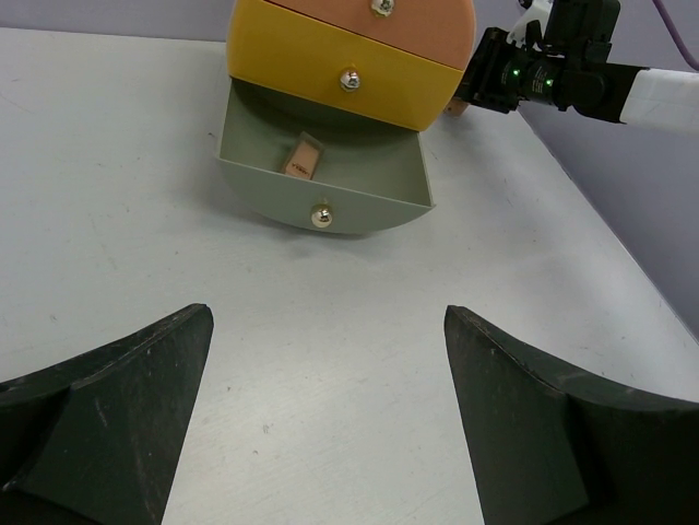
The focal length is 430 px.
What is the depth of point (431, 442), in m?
0.401
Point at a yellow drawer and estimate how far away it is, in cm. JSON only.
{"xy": [292, 54], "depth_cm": 39.3}
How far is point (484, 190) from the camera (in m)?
0.634
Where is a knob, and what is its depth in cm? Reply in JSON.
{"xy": [351, 81], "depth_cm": 41.2}
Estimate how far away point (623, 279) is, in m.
0.650
